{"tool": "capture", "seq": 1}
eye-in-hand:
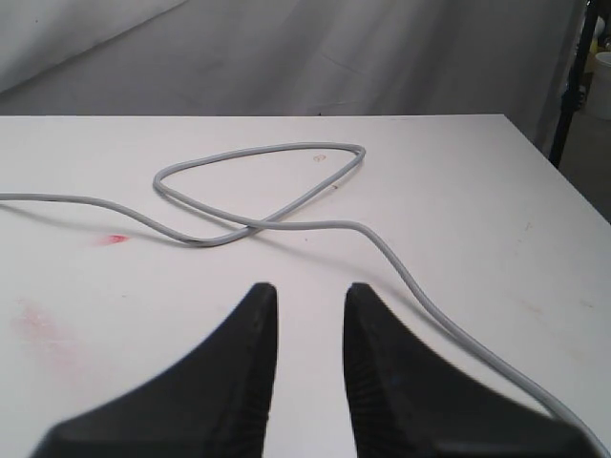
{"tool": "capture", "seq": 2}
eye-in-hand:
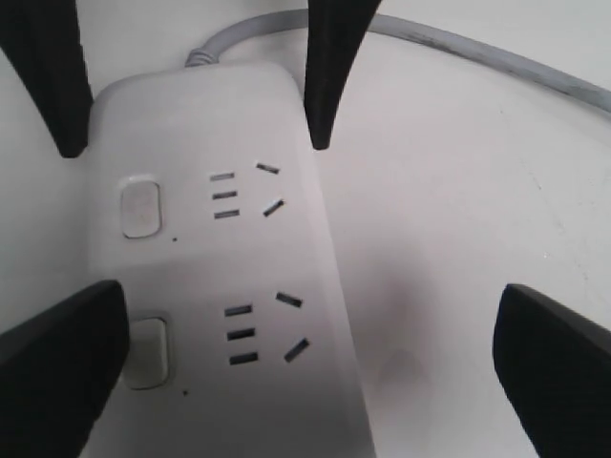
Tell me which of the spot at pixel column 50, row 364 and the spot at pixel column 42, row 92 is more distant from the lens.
The spot at pixel column 42, row 92 is more distant.
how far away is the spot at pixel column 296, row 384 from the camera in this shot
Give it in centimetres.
Looks like 11.5 cm.
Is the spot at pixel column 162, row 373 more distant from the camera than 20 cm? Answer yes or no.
no
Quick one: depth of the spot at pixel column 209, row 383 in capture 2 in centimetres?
11.5 cm or so.
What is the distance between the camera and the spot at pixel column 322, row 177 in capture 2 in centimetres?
Roughly 17.0 cm.
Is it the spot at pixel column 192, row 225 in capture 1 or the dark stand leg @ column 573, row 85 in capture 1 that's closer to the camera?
The closer one is the spot at pixel column 192, row 225 in capture 1.
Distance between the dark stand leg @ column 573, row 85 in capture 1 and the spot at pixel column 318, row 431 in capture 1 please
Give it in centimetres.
About 89.6 cm, straight-line.
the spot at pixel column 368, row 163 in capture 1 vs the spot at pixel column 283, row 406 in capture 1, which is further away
It's the spot at pixel column 368, row 163 in capture 1.
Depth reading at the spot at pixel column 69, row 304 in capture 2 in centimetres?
It's about 10.0 cm away.
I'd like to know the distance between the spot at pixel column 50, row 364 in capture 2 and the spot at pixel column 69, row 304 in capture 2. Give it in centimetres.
1.5 cm or so.
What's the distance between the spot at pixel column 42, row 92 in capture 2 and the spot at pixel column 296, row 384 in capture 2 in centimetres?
Roughly 10.6 cm.
